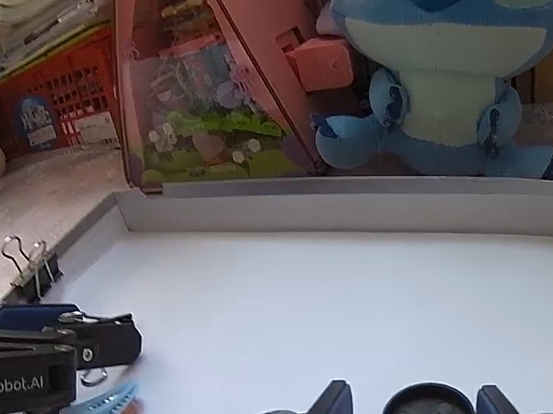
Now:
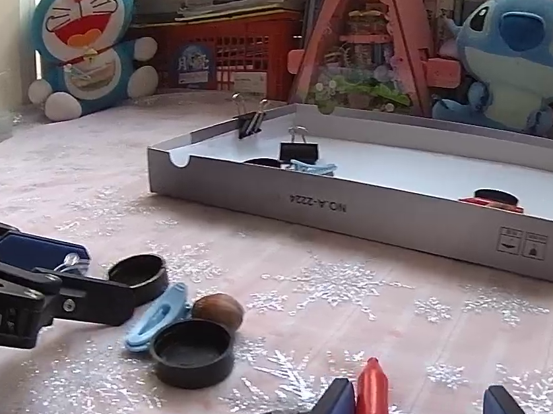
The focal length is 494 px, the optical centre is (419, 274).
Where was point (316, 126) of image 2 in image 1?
[148, 220]
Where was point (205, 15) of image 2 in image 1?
[20, 62]
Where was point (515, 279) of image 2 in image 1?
out of view
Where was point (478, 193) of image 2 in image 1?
[391, 412]
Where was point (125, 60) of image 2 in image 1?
out of view
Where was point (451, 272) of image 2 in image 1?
out of view
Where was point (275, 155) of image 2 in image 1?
hidden
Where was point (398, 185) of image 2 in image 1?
[246, 399]
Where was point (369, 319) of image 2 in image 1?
out of view
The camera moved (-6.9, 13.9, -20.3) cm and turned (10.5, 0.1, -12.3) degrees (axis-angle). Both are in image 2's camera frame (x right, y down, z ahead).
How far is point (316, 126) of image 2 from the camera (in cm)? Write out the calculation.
Match in image 1: (148, 220)
Lens distortion: too large to triangulate
Estimated depth ≈ 50.9 cm
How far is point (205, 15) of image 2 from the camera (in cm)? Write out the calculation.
Match in image 1: (20, 62)
Lens distortion: too large to triangulate
Estimated depth ≈ 62.5 cm
